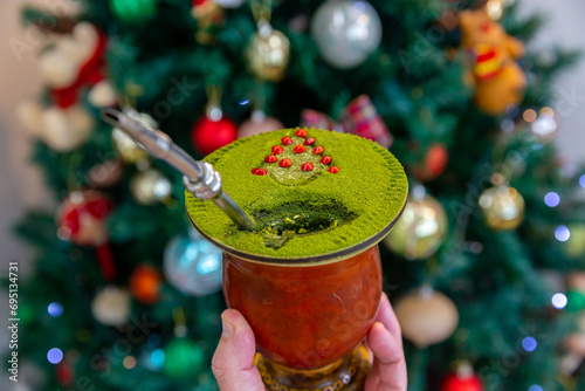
Operator: How far away from the viewer does the yellow and red plush ornament at (493, 62) sit?
(1) 35 centimetres (2) 54 centimetres (3) 85 centimetres (4) 132 centimetres
Robot: (3) 85 centimetres
Operator: Need to know how long the yellow and red plush ornament at (493, 62) is before moving on.
(1) 8 centimetres (2) 5 centimetres (3) 12 centimetres
Robot: (3) 12 centimetres
Operator: how wide is the blue bauble ornament at (193, 265), more than 3 centimetres?
(1) Yes (2) No
Robot: (1) Yes
Operator: Is the gold bauble ornament at (419, 228) small enough across to fit a 10 centimetres opening?
(1) Yes (2) No
Robot: (1) Yes
